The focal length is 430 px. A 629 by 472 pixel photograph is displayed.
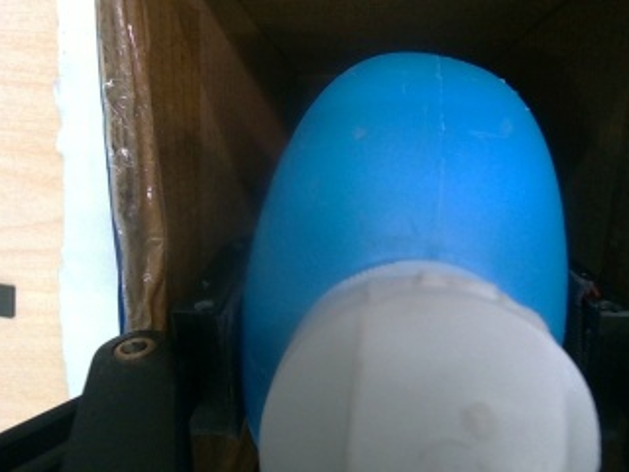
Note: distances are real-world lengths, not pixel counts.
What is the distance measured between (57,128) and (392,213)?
262 mm

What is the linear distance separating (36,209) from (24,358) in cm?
9.9

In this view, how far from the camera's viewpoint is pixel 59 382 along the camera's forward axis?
287mm

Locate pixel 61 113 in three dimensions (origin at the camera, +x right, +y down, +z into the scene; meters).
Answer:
(-0.140, -0.068, 0.246)

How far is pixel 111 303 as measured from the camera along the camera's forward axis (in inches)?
10.21

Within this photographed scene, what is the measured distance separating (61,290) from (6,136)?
0.098 meters

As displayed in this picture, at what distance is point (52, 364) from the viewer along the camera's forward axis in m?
0.286

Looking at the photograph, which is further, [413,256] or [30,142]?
[30,142]

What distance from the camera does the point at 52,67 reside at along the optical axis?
256 mm

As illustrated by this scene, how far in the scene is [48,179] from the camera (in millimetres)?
267

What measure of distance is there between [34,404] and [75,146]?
17.4cm

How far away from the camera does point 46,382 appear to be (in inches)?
11.34

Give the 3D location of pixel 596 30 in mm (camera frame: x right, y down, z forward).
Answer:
(63, -46, 91)

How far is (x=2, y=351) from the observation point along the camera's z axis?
28.9 centimetres

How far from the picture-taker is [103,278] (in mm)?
257

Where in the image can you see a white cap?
[429, 378]

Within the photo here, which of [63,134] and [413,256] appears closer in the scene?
[413,256]

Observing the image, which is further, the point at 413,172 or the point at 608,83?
the point at 608,83
